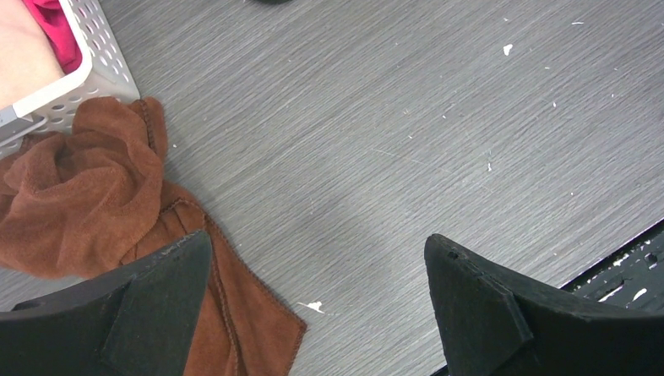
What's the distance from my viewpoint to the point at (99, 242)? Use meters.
0.262 m
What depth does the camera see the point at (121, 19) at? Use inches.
13.3 in
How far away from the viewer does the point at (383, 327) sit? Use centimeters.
30.5 cm
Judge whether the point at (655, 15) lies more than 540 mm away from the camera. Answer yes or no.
no
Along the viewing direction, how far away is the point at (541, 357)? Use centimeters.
6.7 cm
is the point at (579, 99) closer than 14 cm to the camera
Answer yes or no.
no
